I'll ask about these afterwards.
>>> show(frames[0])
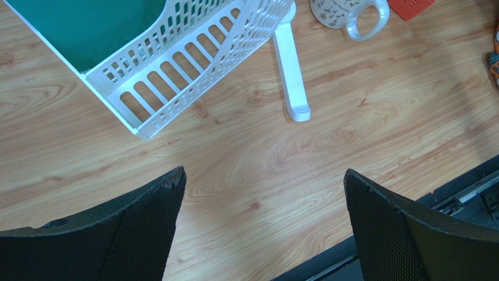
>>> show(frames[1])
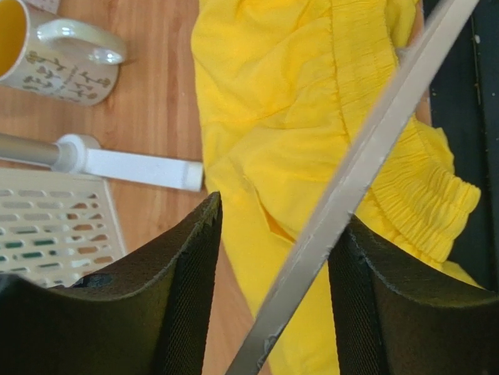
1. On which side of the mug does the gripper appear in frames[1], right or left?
right
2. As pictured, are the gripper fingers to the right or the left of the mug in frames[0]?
left
